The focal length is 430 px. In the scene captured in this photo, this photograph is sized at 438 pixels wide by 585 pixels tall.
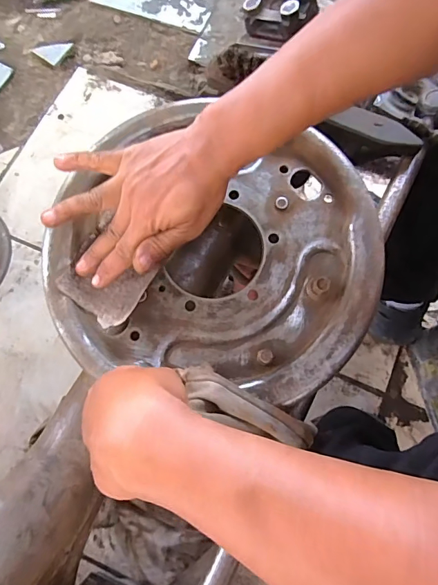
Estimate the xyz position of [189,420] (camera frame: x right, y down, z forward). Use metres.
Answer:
(-0.016, 0.069, 0.230)

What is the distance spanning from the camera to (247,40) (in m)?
0.466

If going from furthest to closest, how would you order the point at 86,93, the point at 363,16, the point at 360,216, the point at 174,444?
the point at 86,93, the point at 360,216, the point at 363,16, the point at 174,444

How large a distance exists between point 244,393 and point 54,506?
178mm

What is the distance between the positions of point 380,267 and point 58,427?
0.315 meters

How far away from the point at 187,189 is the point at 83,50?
0.780 metres

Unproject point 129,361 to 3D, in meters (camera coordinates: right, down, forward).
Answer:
(-0.078, 0.060, 0.375)

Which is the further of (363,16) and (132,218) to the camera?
(132,218)

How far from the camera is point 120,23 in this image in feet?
3.092

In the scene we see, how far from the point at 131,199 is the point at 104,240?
0.048 meters

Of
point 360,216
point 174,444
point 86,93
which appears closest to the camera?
point 174,444

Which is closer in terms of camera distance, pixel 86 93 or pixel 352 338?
pixel 352 338

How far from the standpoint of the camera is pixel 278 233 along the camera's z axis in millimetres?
401

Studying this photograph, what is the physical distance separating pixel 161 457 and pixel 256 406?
5.35 inches

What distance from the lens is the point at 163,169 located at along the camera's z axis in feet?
1.151

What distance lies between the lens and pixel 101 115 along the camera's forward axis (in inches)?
34.94

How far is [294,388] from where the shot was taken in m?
0.357

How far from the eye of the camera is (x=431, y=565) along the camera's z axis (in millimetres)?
184

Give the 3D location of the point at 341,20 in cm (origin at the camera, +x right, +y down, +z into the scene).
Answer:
(8.2, -18.1, 28.7)

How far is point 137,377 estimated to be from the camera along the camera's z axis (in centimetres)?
25.8

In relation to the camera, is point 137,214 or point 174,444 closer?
point 174,444

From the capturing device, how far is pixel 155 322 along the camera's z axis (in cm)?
38.3

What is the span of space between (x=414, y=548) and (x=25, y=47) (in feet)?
3.616
